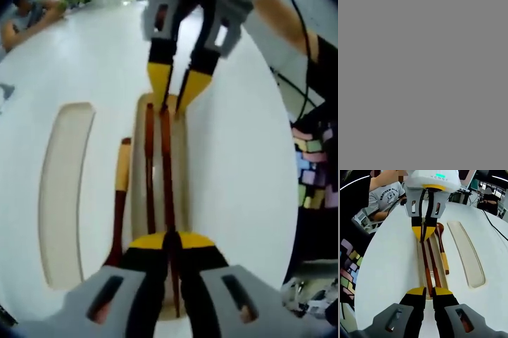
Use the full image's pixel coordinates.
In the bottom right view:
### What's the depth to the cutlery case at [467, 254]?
17.3 centimetres

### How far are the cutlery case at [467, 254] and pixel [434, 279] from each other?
11.1 centimetres

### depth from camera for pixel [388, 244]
20.6 centimetres

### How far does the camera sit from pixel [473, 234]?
21.1 centimetres

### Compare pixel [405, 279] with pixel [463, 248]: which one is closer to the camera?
pixel [405, 279]

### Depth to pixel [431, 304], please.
12.0 centimetres

